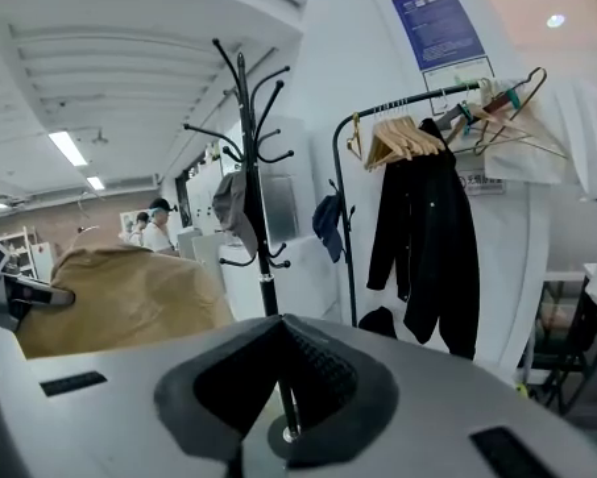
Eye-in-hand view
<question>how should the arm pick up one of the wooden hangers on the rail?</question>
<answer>Grip it near the hook and lift it straight up off the rail before pulling it away.</answer>
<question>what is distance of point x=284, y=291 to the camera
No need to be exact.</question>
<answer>roughly 943 mm</answer>
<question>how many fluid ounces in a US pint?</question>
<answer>16 fluid ounces</answer>
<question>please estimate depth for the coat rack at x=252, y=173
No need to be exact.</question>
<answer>roughly 568 mm</answer>
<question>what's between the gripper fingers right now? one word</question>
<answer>nothing</answer>
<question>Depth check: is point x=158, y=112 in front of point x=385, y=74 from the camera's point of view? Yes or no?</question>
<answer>no</answer>
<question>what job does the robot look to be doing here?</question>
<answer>probably hanging or sorting clothes</answer>
